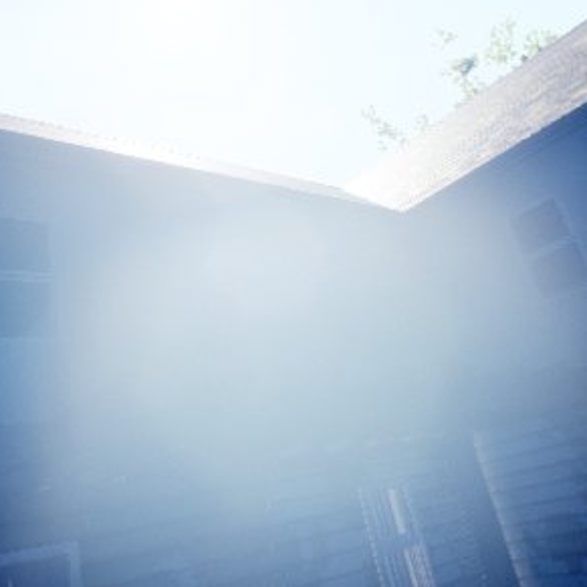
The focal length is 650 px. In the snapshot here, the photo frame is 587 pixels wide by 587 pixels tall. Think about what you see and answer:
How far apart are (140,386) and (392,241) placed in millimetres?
6123

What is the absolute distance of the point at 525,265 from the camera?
10659mm

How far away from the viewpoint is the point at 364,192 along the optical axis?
670 inches

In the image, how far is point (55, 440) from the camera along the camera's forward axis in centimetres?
346

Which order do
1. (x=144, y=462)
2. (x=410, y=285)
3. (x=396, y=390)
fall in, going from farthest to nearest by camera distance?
1. (x=410, y=285)
2. (x=144, y=462)
3. (x=396, y=390)

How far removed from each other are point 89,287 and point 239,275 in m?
2.33

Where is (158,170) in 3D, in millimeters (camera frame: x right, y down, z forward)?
(-1817, -1671, 8353)

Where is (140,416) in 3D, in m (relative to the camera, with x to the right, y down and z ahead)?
(-0.90, 0.69, 3.84)

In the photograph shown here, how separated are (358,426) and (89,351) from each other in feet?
10.2

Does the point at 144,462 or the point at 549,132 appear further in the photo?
the point at 549,132

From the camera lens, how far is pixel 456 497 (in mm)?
10418

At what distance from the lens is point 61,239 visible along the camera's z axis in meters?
7.48

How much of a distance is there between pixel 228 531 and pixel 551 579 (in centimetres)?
535

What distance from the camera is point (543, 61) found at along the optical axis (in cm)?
1459

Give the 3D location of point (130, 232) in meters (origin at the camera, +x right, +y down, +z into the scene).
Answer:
(-2.13, -0.82, 8.17)

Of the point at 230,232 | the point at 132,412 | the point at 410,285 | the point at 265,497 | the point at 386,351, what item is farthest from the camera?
the point at 410,285

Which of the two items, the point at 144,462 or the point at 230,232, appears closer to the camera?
the point at 144,462

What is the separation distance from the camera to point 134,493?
22.9ft

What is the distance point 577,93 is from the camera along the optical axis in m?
10.3

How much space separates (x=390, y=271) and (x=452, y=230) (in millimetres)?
1317

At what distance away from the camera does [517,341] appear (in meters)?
10.7

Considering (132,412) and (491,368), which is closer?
(132,412)

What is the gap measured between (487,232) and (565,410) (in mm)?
2971
